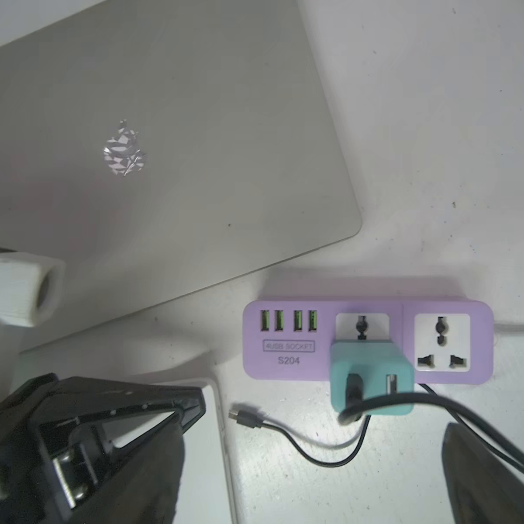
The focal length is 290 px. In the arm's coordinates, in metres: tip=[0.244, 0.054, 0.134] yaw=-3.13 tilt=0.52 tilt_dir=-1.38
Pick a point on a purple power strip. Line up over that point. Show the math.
Purple power strip: at (288, 338)
Going straight down, the gripper lands at: (303, 363)
Offset right in the image ≈ -0.010 m
Offset up in the image ≈ 0.014 m
Image right, in the arm's axes = (cos(yaw), sin(yaw)) = (cos(-3.13), sin(-3.13)) = (-1.000, -0.012)
Image up, in the arm's axes = (-sin(yaw), cos(yaw)) = (0.012, -1.000)
Move = offset right × image right + offset up × image up = -0.010 × (-1.000, -0.012) + 0.014 × (0.012, -1.000) = (0.010, -0.014) m
New position = tip + move = (0.244, 0.054) + (0.010, -0.014) = (0.254, 0.040) m
Length of the move = √(0.010² + (-0.014)²) = 0.017 m
Lined up to begin with (within 0.02 m)? 0.017 < 0.02, so yes
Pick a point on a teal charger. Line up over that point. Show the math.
Teal charger: at (370, 378)
Going straight down, the gripper lands at: (303, 363)
Offset right in the image ≈ 0.033 m
Offset up in the image ≈ 0.006 m, ignoring height (the point only appears below the landing spot because of the viewpoint)
Image right, in the arm's axes = (cos(yaw), sin(yaw)) = (cos(-3.13), sin(-3.13)) = (-1.000, -0.012)
Image up, in the arm's axes = (-sin(yaw), cos(yaw)) = (0.012, -1.000)
Move = offset right × image right + offset up × image up = 0.033 × (-1.000, -0.012) + 0.006 × (0.012, -1.000) = (-0.033, -0.006) m
New position = tip + move = (0.244, 0.054) + (-0.033, -0.006) = (0.211, 0.048) m
Length of the move = √((-0.033)² + (-0.006)²) = 0.034 m
Lined up to begin with (within 0.02 m)? 0.034 ≥ 0.02, so no
